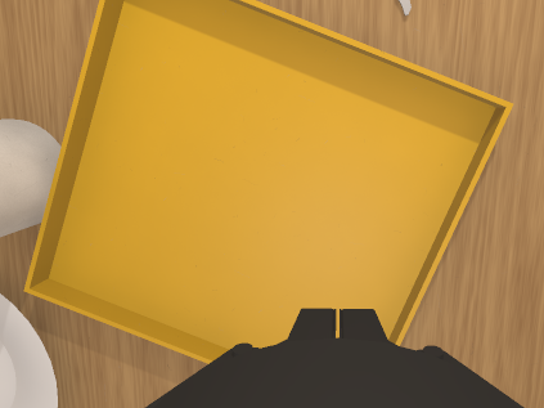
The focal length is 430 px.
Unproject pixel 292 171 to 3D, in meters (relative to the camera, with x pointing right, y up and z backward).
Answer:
(0.015, 0.019, -0.247)

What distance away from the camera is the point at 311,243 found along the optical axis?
0.25 metres

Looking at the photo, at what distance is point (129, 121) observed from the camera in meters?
0.26

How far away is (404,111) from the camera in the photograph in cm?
22.7

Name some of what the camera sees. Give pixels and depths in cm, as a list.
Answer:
- tray (248, 169): 25.2 cm

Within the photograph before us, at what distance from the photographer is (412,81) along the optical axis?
223mm

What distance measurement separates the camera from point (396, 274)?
24.7 cm

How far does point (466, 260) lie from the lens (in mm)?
240

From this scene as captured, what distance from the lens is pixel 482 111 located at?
218mm

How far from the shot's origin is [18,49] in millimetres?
268
